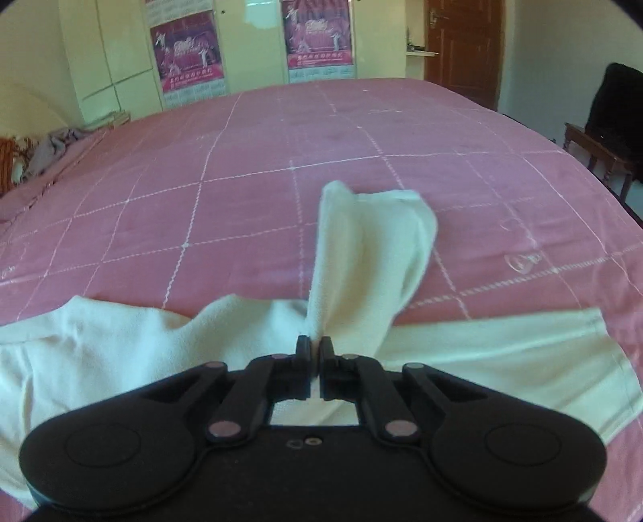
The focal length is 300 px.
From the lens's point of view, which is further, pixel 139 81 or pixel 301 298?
pixel 139 81

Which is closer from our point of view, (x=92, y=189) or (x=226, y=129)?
(x=92, y=189)

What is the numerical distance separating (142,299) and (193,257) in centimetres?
8.6

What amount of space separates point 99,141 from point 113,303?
1.133 m

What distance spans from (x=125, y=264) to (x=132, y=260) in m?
0.011

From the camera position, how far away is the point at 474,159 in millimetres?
478

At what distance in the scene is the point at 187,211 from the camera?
0.432 meters

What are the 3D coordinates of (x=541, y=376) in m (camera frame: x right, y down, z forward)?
(0.193, 0.088, 0.192)

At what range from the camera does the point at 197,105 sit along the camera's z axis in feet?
3.295

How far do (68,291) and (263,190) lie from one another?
1.141 ft

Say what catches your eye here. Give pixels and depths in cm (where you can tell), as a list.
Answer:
- brown door [461, 43]: 176.9 cm
- wooden stool [594, 157]
- pants [361, 273]

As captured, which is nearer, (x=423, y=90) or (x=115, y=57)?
(x=423, y=90)

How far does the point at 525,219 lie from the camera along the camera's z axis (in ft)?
1.156

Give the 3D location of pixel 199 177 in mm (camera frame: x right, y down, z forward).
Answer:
(-211, -175, 500)

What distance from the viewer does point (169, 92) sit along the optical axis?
142.6cm

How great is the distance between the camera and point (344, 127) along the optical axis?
608mm

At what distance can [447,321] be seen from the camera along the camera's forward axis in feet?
0.837

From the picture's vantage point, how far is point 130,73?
1258 mm
